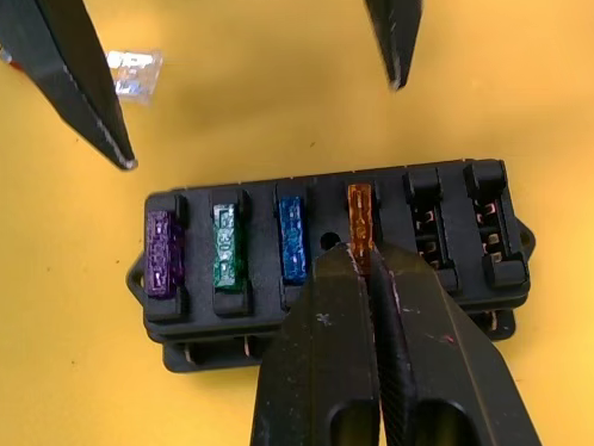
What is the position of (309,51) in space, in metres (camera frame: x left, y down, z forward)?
(-0.004, -0.056, 0.153)

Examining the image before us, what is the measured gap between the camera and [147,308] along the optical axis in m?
0.116

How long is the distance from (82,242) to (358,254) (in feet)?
0.287

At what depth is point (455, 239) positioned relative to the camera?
0.382ft

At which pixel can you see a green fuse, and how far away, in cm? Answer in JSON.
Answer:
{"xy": [226, 248], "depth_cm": 11.7}

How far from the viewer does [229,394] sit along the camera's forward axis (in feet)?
0.422

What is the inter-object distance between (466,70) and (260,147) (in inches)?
2.81

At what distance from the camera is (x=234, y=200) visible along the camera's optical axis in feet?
0.402

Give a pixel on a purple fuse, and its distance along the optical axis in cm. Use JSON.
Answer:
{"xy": [160, 253], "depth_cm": 11.7}

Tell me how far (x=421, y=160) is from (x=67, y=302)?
0.112 m

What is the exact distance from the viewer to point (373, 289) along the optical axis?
0.268ft

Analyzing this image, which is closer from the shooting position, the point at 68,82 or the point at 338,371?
the point at 338,371

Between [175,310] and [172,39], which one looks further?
[172,39]

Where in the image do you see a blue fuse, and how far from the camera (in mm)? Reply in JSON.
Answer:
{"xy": [290, 239], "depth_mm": 119}

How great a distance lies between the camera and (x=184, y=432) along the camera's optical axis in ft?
0.415

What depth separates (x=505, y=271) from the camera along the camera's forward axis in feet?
0.359

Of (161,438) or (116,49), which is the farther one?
(116,49)

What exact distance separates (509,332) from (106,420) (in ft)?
0.363

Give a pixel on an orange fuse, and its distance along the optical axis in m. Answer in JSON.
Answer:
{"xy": [360, 211], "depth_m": 0.110}

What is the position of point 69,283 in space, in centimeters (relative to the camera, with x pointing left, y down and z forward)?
(6.5, 1.7, 13.8)

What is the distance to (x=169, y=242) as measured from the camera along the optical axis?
11.8cm
